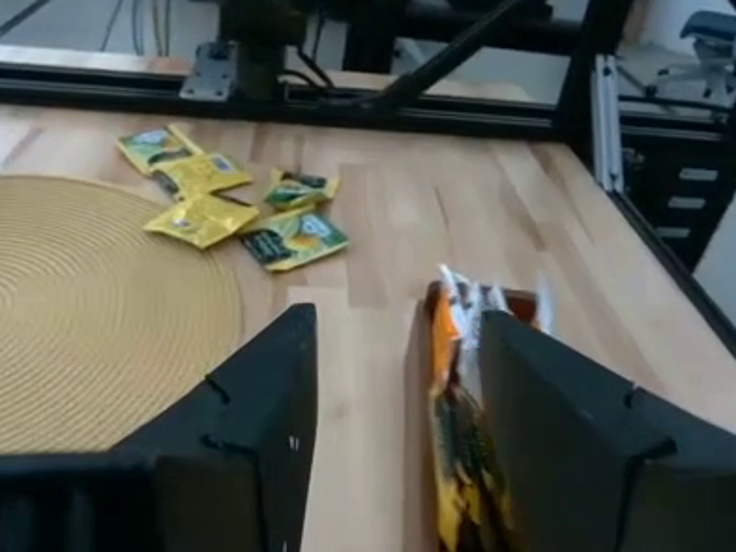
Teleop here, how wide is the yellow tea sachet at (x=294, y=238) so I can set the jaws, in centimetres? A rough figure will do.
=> About 7 cm.
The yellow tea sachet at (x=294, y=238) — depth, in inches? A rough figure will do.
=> Depth: 19 in.
